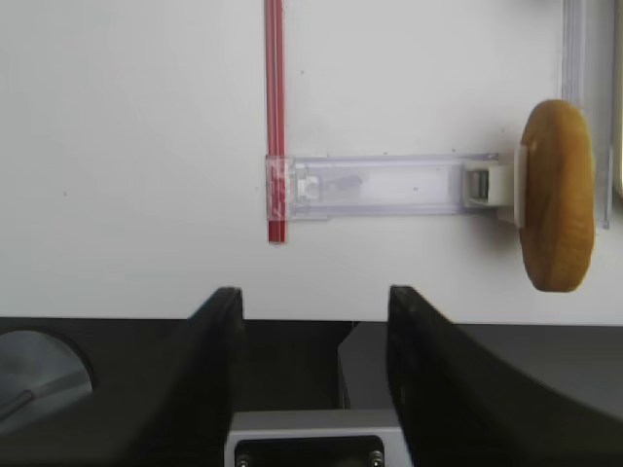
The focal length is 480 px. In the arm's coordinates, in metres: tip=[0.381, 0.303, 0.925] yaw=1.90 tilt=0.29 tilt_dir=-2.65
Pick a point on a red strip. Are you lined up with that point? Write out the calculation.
Red strip: pixel (275, 92)
Going straight down, the gripper lands at: (325, 235)
Gap right in the image ≈ -0.029 m
Gap up in the image ≈ 0.084 m
Image right, in the arm's axes = (cos(yaw), sin(yaw)) = (cos(1.90), sin(1.90)) = (-0.323, 0.946)
Image up, in the arm's axes = (-sin(yaw), cos(yaw)) = (-0.946, -0.323)
Move = gap right × image right + gap up × image up = -0.029 × (-0.323, 0.946) + 0.084 × (-0.946, -0.323) = (-0.070, -0.055) m
Goal = tip + move = (0.381, 0.303) + (-0.070, -0.055) = (0.311, 0.248) m
Distance to move = √((-0.070)² + (-0.055)²) = 0.089 m
Lined up (within 0.02 m)? 0.089 ≥ 0.02, so no
